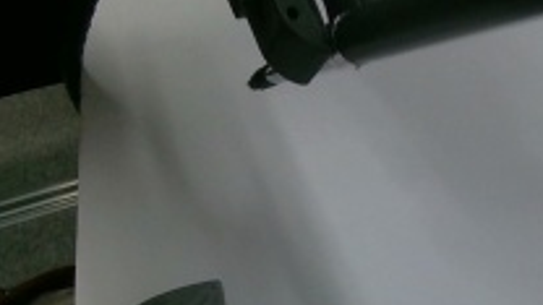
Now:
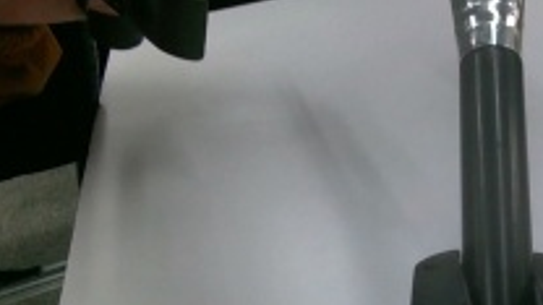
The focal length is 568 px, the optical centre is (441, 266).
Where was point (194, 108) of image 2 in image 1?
[181, 54]
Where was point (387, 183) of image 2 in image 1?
[378, 137]
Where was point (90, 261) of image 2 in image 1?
[99, 207]
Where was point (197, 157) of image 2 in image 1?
[191, 106]
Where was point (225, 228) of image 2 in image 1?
[227, 177]
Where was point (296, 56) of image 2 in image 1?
hidden
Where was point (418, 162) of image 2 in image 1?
[407, 117]
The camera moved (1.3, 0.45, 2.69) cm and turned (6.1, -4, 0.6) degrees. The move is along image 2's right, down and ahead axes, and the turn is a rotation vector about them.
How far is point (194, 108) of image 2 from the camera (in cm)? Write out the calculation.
Match in image 1: (181, 54)
Lens distortion: small
Without the rotation = (181, 54) rotated by (-6.1, 4, -0.6) degrees = (233, 128)
Parallax in x = 233 - 194 = 39 px
Pixels from centre = 233 - 441 = -208 px
Depth = (focal length · move right - pixels from centre · move ahead) / parallax = (568 · 1.3 - (-208) · 2.69) / 39 = (738.4 - (-559.52)) / 39 = 1297.92 / 39 = 33.3 cm
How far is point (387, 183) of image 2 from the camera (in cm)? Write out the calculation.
Match in image 1: (378, 137)
Lens distortion: small
Without the rotation = (378, 137) rotated by (-6.1, 4, -0.6) degrees = (418, 200)
Parallax in x = 418 - 387 = 31 px
Pixels from centre = 418 - 441 = -23 px
Depth = (focal length · move right - pixels from centre · move ahead) / parallax = (568 · 1.3 - (-23) · 2.69) / 31 = (738.4 - (-61.87)) / 31 = 800.27 / 31 = 25.8 cm
